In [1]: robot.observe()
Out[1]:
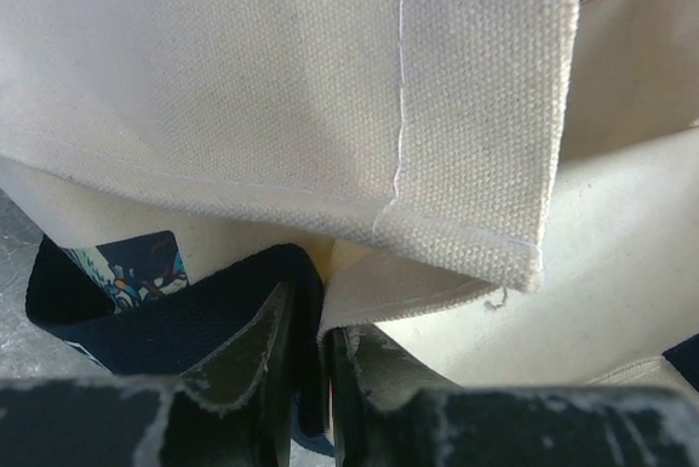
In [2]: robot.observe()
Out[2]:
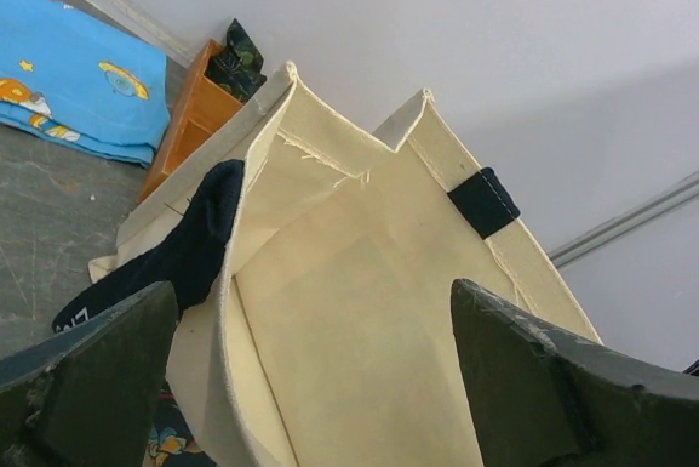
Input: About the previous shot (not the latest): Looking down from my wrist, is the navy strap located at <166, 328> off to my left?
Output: Yes.
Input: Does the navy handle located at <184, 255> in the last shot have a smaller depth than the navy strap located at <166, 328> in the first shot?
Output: No.
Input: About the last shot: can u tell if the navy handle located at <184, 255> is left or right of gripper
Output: left
